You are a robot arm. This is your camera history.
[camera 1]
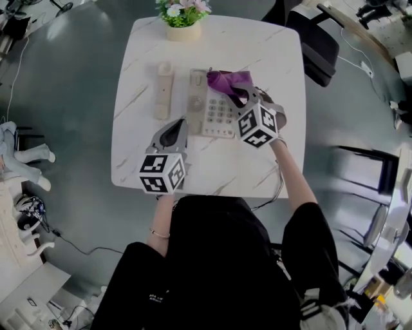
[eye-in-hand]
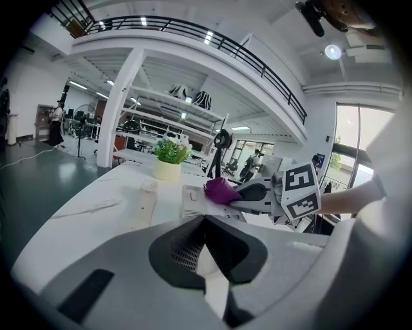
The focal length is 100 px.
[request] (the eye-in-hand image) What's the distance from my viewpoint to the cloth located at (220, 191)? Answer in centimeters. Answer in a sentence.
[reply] It's roughly 22.9 cm from the lens.
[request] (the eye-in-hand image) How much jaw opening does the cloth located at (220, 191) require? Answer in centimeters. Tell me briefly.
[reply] About 7.7 cm across.
